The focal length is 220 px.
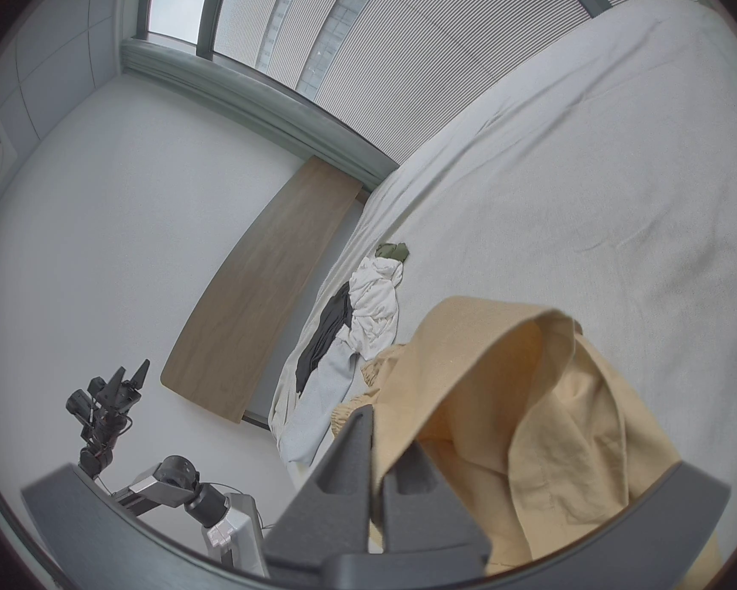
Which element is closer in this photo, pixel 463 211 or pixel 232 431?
pixel 463 211

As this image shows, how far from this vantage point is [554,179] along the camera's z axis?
22.0 cm

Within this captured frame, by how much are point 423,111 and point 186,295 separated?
1507mm

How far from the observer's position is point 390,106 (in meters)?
0.999

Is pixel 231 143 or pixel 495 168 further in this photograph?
pixel 231 143

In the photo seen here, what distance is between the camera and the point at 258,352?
2.942ft

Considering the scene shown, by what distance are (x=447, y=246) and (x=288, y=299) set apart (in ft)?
2.721

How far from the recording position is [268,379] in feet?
3.004

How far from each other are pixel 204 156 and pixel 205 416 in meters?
1.392

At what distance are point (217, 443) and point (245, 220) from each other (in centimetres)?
109.1

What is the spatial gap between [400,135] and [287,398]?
4.790 feet

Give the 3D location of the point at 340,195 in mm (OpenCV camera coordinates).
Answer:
(-173, -611, 1291)

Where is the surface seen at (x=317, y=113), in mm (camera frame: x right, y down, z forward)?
(-297, -1036, 1029)

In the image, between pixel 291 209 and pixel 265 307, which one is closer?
pixel 265 307

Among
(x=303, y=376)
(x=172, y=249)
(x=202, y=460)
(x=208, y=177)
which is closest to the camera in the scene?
(x=303, y=376)

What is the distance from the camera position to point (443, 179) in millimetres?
531

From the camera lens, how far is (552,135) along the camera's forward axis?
244 mm

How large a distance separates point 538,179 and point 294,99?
4.769ft

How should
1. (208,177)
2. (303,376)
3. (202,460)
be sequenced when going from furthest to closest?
1. (208,177)
2. (202,460)
3. (303,376)

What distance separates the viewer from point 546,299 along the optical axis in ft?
0.596

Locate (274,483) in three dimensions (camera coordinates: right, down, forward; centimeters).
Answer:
(-44.7, 88.5, 79.6)

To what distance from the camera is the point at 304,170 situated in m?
1.224

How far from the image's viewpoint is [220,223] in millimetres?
989
